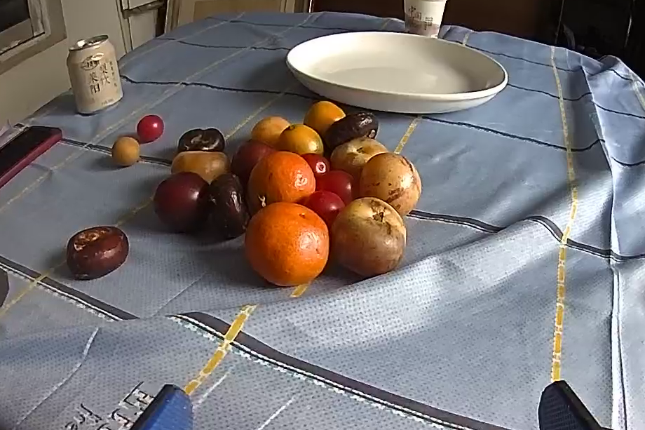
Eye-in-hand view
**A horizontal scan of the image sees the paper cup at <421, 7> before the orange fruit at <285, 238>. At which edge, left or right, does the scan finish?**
left

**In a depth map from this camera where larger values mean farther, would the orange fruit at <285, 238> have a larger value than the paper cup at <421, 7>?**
no

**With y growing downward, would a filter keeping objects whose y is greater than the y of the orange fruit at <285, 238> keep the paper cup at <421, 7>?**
no

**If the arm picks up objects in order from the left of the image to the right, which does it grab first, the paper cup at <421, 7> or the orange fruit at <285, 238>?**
the orange fruit

